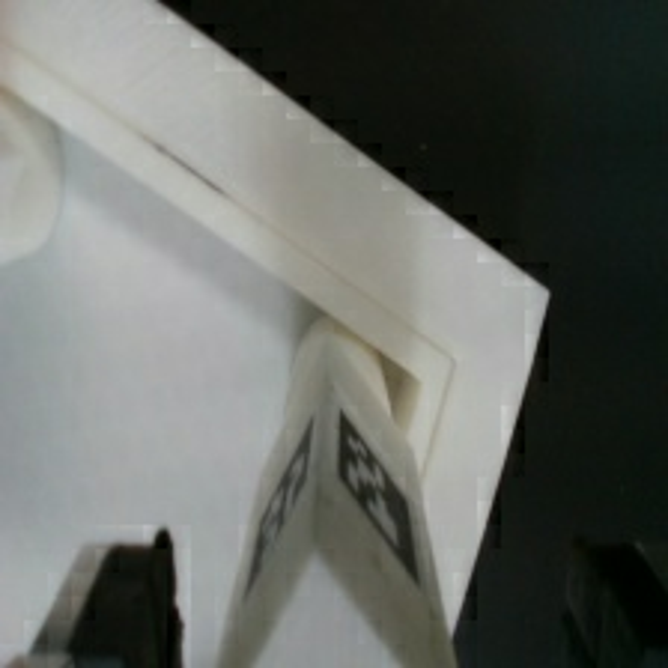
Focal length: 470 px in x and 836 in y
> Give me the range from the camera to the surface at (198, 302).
That's 16.3 centimetres.
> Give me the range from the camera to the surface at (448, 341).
That's 13.9 centimetres.
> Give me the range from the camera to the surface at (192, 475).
That's 17.1 centimetres.
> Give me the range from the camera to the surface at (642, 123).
That's 15.9 centimetres.
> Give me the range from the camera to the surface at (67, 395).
That's 16.6 centimetres.
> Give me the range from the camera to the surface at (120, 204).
That's 15.8 centimetres.
